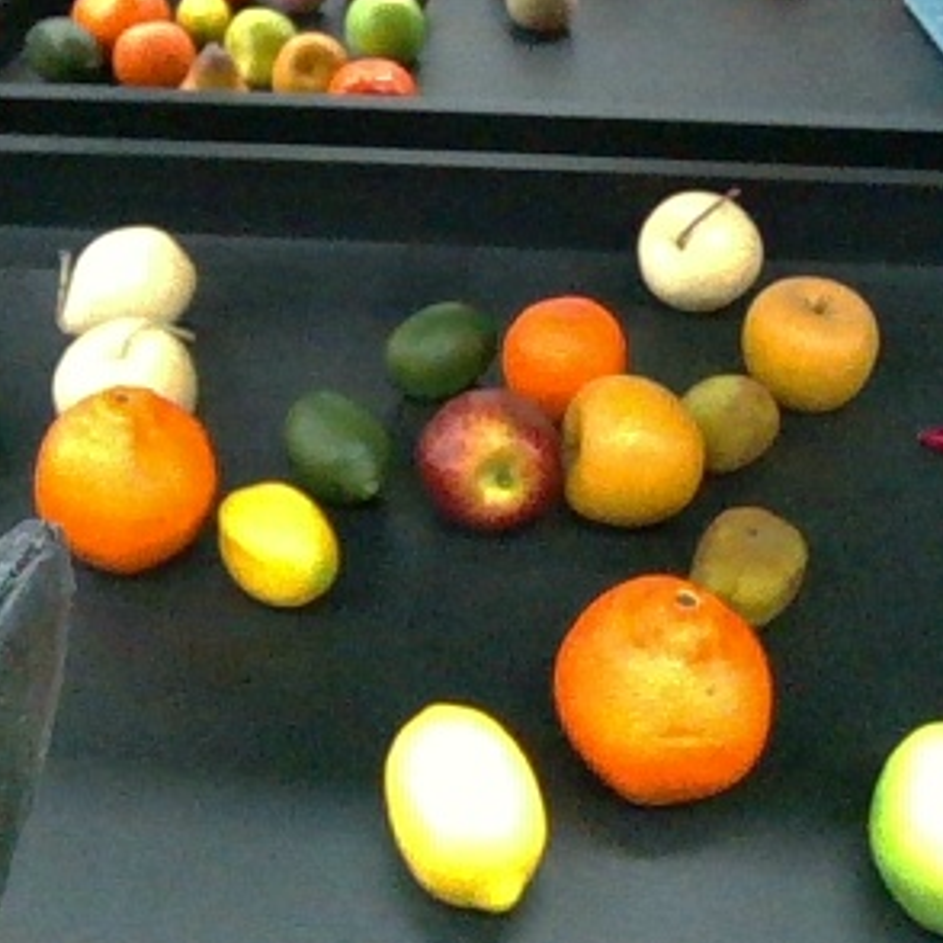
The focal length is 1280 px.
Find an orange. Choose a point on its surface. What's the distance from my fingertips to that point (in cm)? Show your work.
Where the fingertips would meet: pixel (575, 575), depth ≈ 10.0 cm
Orange: pixel (662, 681), depth ≈ 55.9 cm
Forward = object depth - fingertip depth = 55.9 - 10.0 = 45.9 cm
Right of the fingertips ≈ 7.4 cm
Down from the fingertips ≈ 15.0 cm
Distance = √(forward² + right² + down²) = √(45.9² + 7.4² + 15.0²) = 48.9 cm
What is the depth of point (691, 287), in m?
0.944
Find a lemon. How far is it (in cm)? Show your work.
Pixel: (463, 800)
Opposite edges: (466, 707), (466, 906)
Span in the image = 906 - 707 = 199 px
Actual span ≈ 8.1 cm
Distance from the camera = focal length · actual span / span in the image = 1280 · 8.1 / 199 = 52.1 cm
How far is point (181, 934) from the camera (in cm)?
53.3
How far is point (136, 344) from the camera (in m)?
0.802
